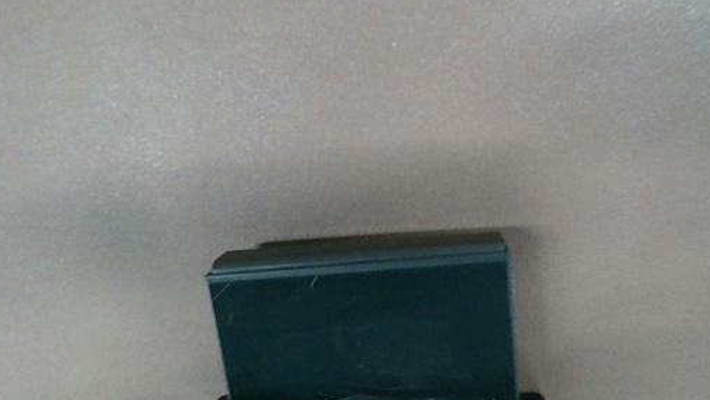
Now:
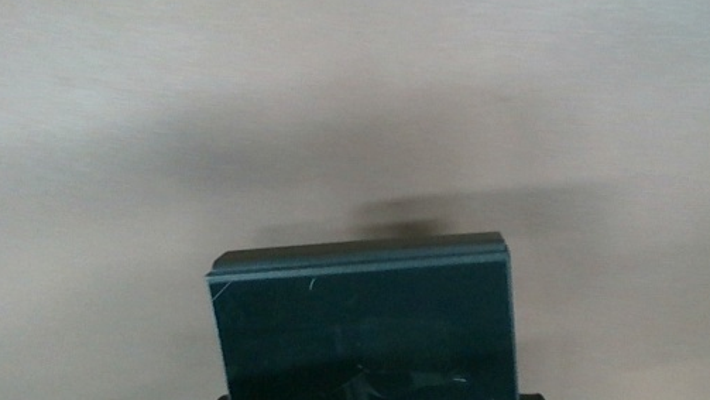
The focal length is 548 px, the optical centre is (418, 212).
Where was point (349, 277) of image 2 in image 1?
moved
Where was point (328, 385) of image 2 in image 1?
moved
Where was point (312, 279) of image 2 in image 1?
moved
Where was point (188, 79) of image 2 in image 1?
out of view
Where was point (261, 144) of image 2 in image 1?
out of view
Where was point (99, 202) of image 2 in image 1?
out of view
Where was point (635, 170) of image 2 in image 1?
out of view
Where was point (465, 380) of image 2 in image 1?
moved
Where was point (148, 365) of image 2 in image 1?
out of view
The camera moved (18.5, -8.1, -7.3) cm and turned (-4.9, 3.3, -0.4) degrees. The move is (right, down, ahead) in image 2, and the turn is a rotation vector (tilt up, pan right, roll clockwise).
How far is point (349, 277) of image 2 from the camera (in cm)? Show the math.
Same point in image 1: it moved, so can't triangulate
Depth ≈ 12.3 cm
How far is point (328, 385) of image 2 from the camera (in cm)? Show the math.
Same point in image 1: it moved, so can't triangulate
Depth ≈ 13.0 cm
